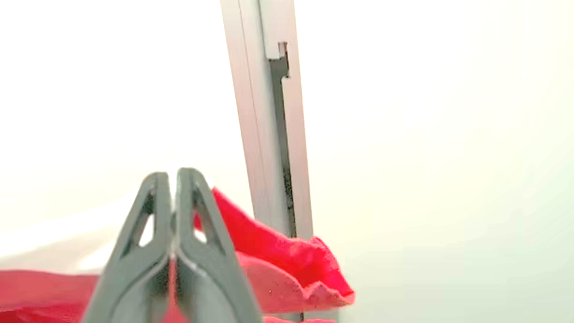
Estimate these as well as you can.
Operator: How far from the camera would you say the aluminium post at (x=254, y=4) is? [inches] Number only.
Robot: 19.1
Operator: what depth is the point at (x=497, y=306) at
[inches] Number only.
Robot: 21.5
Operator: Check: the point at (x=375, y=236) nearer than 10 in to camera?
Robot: Nope
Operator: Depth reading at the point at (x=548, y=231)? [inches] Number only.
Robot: 19.9
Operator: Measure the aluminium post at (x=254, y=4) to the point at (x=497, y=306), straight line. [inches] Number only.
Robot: 15.8
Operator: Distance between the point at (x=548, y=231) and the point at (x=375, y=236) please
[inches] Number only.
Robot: 6.0
